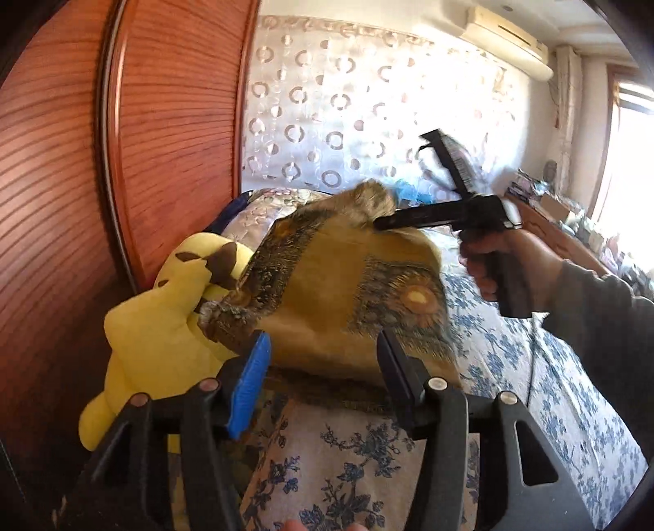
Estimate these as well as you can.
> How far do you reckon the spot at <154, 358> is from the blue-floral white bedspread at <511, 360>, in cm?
40.9 centimeters
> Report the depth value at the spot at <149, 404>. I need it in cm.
6.1 centimeters
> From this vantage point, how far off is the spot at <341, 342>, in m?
0.164 meters
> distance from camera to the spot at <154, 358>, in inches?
8.8 inches
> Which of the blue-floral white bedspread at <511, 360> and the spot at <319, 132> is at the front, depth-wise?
The blue-floral white bedspread at <511, 360>
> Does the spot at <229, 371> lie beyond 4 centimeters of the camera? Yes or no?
Yes
